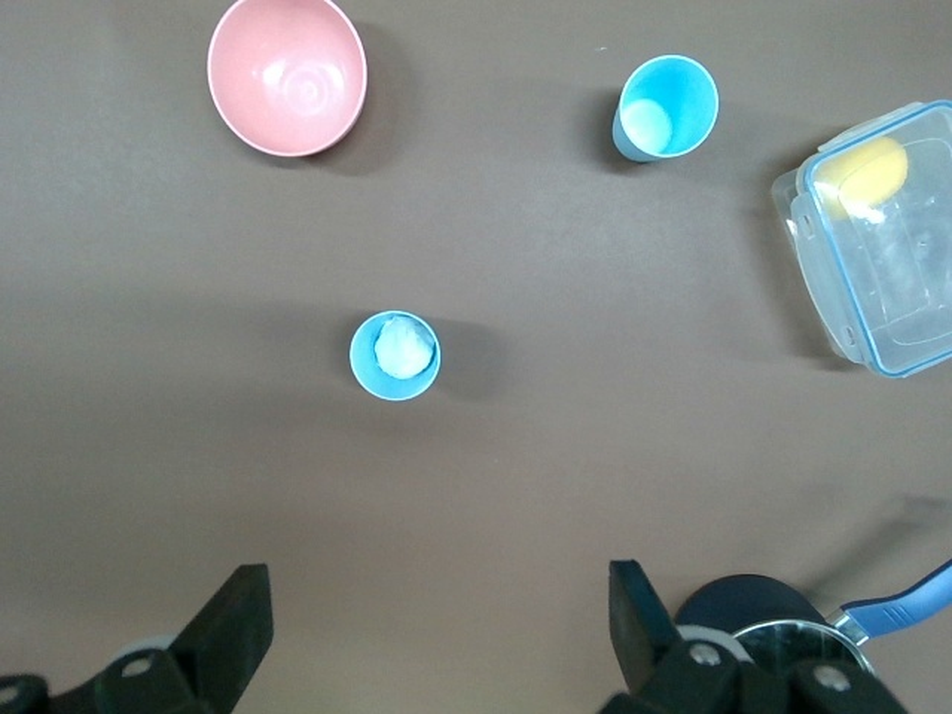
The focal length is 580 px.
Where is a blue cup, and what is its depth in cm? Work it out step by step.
Position in the image: (665, 115)
Edges: (665, 55), (665, 158)
Size in pixels = 158 - 55 = 103 px
Actual size ≈ 8.7 cm
Depth = focal length × actual size / size in pixels = 580 × 8.7 / 103 = 49.0 cm
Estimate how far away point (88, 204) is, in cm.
55.4
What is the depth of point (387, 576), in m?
0.610
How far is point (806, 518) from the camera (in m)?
0.584
